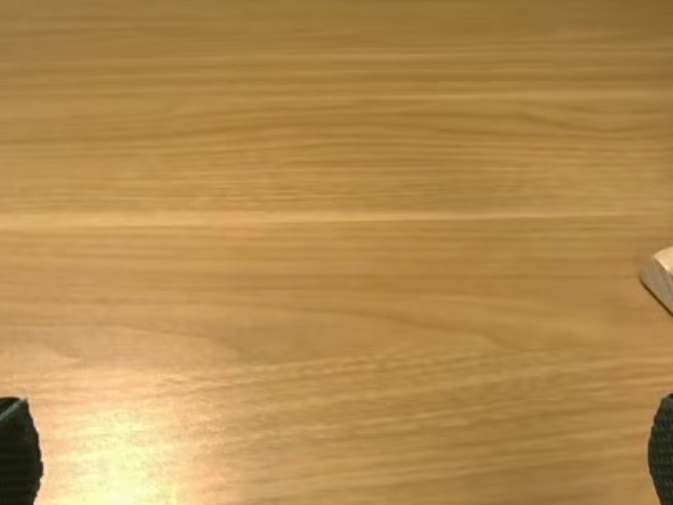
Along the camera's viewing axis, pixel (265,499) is 22 cm out.
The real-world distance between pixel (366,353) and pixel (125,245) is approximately 12 cm.
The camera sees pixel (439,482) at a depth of 22 cm.
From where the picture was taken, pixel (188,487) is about 22 cm away.
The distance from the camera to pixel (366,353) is 26 cm.
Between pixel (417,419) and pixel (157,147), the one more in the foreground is pixel (417,419).
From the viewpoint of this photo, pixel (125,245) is 30 cm away.
